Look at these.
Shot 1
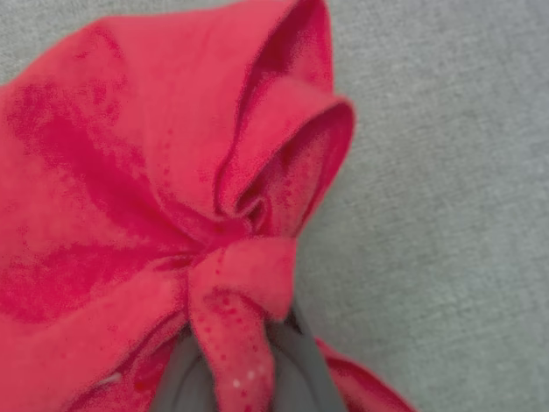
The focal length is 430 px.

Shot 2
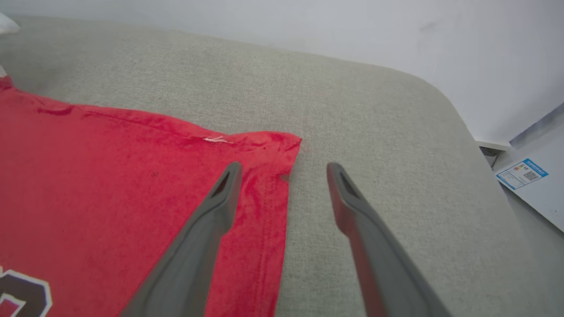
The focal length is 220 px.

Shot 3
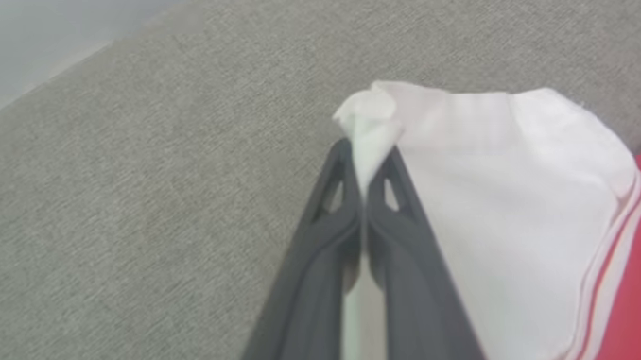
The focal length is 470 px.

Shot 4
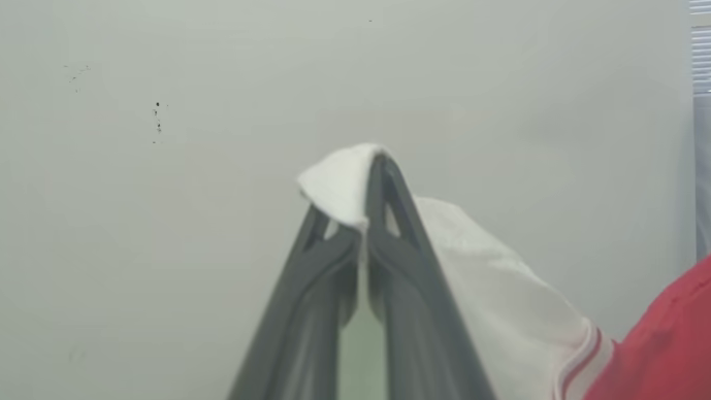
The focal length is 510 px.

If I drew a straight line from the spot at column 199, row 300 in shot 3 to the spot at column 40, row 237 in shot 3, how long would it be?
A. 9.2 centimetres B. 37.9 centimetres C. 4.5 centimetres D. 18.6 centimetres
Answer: A
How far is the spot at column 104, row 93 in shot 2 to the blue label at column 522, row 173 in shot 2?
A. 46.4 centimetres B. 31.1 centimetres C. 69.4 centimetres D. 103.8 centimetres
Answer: D
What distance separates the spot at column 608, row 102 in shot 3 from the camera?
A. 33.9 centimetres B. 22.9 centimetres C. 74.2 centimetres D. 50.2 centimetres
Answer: B
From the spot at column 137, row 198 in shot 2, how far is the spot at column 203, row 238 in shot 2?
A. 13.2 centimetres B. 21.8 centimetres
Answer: A
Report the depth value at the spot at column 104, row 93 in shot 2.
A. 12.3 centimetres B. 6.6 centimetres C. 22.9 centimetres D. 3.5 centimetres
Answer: C
